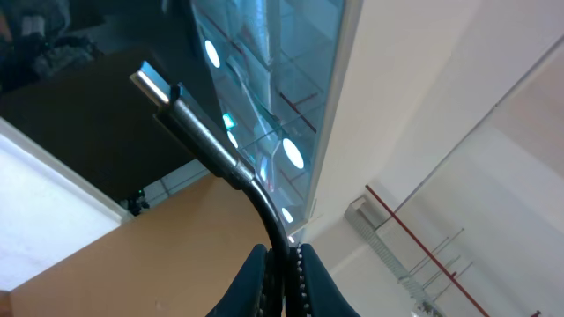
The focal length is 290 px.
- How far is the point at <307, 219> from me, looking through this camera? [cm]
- Somewhere near 261 centimeters.
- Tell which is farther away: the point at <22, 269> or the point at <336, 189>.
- I think the point at <336, 189>.
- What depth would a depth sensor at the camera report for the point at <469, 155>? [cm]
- 195 centimeters or so.
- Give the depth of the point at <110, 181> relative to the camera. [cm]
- That's 86 centimeters.
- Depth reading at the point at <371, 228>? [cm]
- I'd estimate 322 centimeters.
